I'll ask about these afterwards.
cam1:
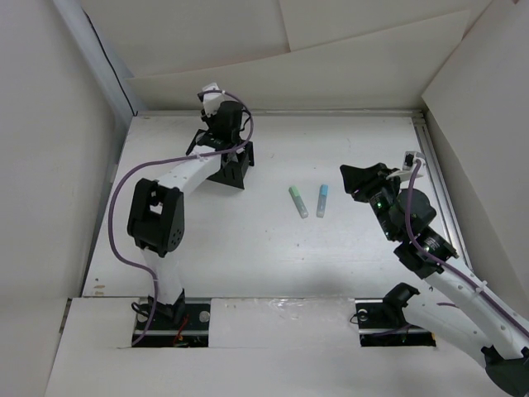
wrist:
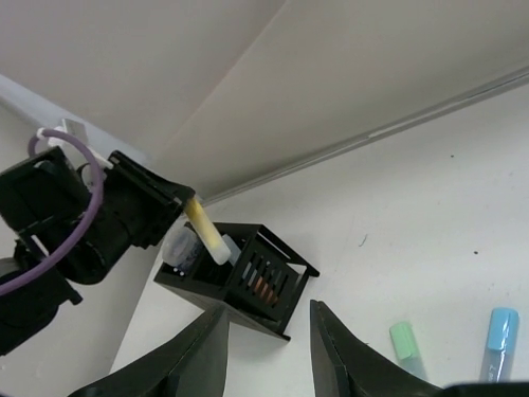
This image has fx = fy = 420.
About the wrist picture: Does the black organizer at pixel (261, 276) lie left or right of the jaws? Confirmed: left.
